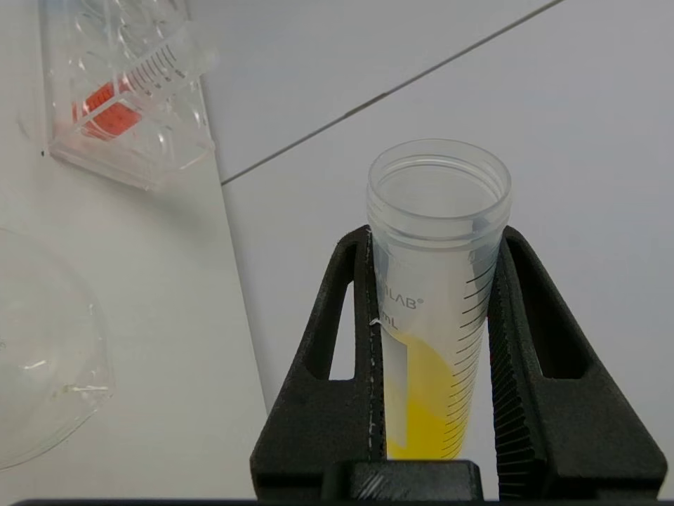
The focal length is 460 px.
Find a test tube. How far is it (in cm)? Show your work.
Location: (181, 58)
Edge pixels: (84, 131), (202, 42)
Size in pixels = sqrt((202 - 84)^2 + (131 - 42)^2) = 148 px
Physical size: about 9.8 cm
Depth = focal length * physical size / size in pixels = 460 * 9.8 / 148 = 30.5 cm
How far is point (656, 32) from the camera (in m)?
0.35
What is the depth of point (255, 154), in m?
0.47
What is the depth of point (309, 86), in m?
0.46
